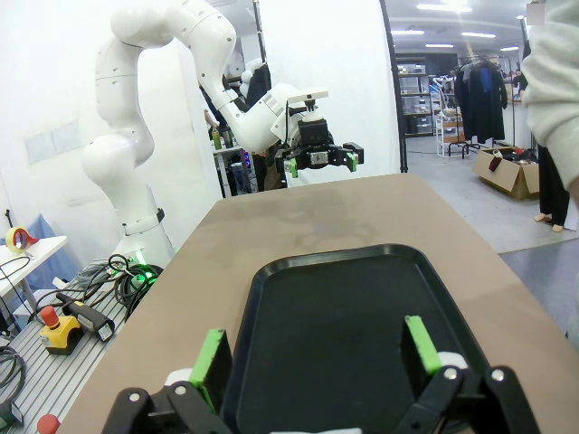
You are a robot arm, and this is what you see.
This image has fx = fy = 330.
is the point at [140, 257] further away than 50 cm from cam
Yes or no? Yes.
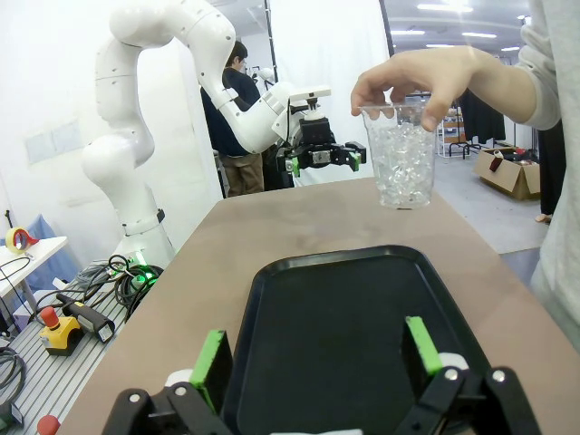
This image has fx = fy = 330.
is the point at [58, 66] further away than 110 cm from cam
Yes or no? Yes.
